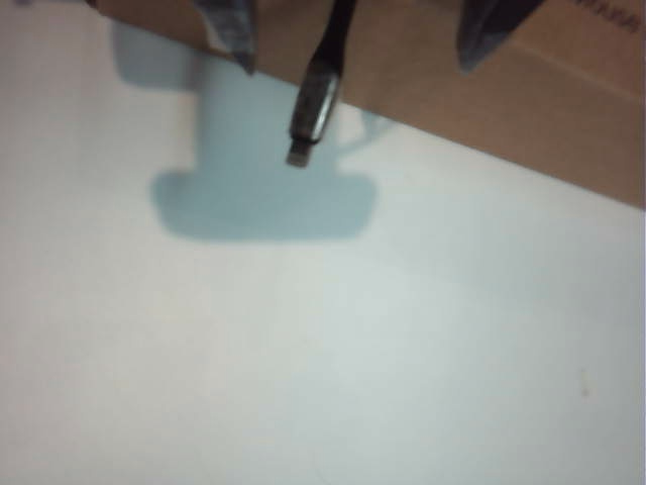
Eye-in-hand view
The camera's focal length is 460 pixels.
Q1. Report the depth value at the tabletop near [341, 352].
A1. In camera coordinates, the tabletop near [341, 352] has a depth of 7.4 inches.

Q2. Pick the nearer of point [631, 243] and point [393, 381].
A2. Checking point [631, 243] against point [393, 381], the one with less depth is point [393, 381].

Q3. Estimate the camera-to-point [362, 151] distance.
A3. The camera is separated from point [362, 151] by 7.6 inches.

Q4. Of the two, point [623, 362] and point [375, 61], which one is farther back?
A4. Of point [623, 362] and point [375, 61], the more distant from the viewpoint is point [623, 362].

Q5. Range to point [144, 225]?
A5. The distance between the lens and point [144, 225] is 6.6 inches.

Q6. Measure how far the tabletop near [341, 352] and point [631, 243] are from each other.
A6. Going straight from the tabletop near [341, 352] to point [631, 243] covers 6.5 inches.

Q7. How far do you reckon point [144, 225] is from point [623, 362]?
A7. The direct distance between point [144, 225] and point [623, 362] works out to 9.3 inches.

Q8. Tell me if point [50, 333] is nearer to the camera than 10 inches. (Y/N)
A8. Y

